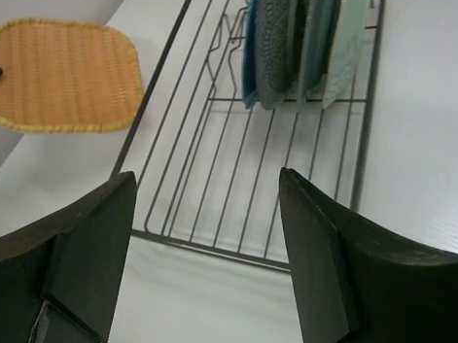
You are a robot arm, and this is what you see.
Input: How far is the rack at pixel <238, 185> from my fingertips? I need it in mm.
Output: 314
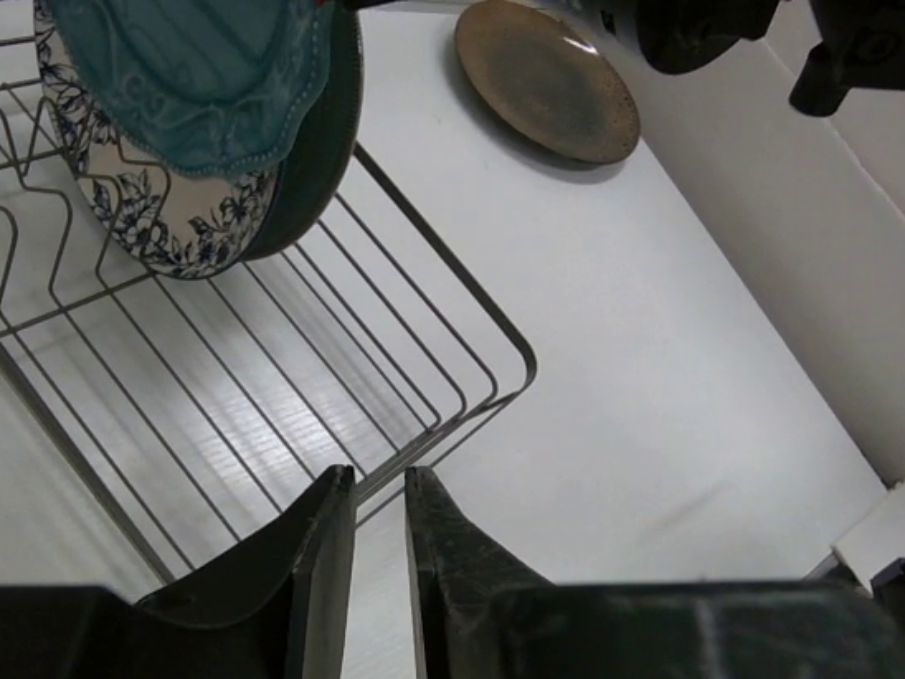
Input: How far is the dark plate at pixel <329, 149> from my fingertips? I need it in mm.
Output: 249
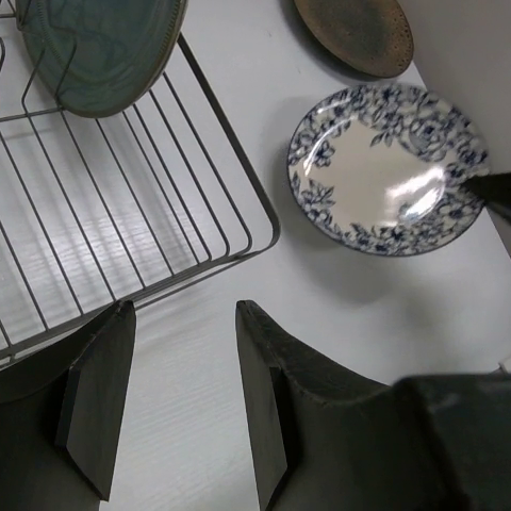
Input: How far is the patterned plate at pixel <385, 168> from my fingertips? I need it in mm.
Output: 413
